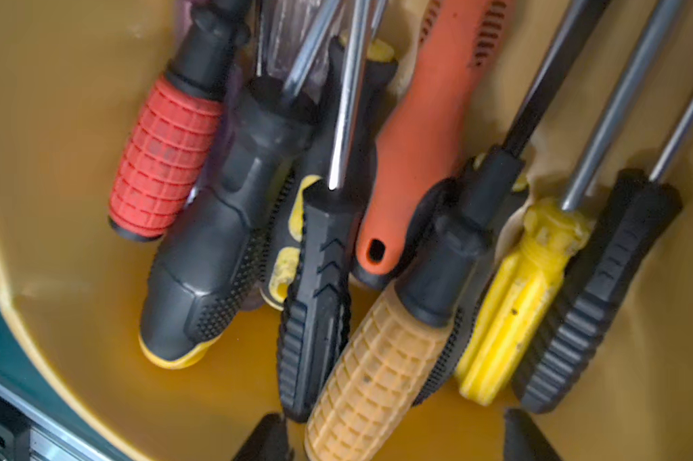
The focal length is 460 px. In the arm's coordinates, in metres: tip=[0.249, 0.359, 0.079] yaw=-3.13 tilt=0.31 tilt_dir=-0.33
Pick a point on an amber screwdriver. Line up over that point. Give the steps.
Amber screwdriver: pixel (376, 389)
Going straight down, the gripper lands at: (407, 392)
Offset right in the picture: about -0.007 m
Offset up in the picture: about 0.000 m
Picture right, in the arm's axes = (cos(yaw), sin(yaw)) = (cos(-3.13), sin(-3.13)) = (-1.000, -0.012)
Picture up, in the arm's axes = (-sin(yaw), cos(yaw)) = (0.012, -1.000)
Move = offset right * picture right + offset up * picture up = -0.007 * (-1.000, -0.012) + 0.000 * (0.012, -1.000) = (0.007, 0.000) m
New position = tip + move = (0.249, 0.359) + (0.007, 0.000) = (0.256, 0.359) m
Length of the move = sqrt(0.007^2 + 0.000^2) = 0.007 m
Already lined up (within 0.02 m)? 0.007 < 0.02, so yes
